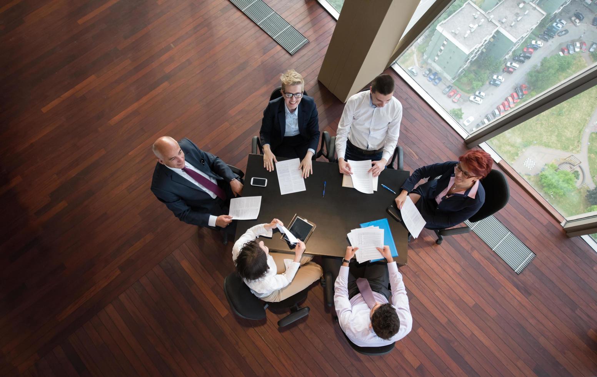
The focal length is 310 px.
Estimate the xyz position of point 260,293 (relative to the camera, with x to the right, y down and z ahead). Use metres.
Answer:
(-0.30, 0.83, 2.46)

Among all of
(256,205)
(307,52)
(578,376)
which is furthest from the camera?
(307,52)

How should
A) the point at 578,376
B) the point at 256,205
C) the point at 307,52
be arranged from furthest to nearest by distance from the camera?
the point at 307,52, the point at 578,376, the point at 256,205

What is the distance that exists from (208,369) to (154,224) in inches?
67.1

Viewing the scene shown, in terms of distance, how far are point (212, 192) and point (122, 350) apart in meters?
1.94

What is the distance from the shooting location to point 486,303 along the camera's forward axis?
139 inches

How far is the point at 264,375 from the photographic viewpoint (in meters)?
3.19

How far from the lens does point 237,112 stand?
4.26 m

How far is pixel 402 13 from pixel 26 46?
512cm

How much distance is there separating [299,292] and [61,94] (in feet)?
13.7

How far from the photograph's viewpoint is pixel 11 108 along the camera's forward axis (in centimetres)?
419

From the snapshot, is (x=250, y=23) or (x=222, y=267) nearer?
(x=222, y=267)

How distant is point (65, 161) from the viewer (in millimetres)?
3967

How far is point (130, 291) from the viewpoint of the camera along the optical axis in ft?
11.4

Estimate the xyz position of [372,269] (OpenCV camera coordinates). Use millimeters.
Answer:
(677, 741, 2865)

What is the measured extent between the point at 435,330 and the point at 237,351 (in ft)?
7.02

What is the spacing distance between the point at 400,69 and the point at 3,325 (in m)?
5.69

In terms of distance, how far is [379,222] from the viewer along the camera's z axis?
2.61m

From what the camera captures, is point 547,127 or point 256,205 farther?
point 547,127

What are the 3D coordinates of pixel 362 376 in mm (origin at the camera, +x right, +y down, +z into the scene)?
(655, 1922, 3205)

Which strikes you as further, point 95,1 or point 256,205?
point 95,1

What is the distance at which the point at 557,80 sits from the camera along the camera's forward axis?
125 inches

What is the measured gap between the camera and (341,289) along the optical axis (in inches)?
100
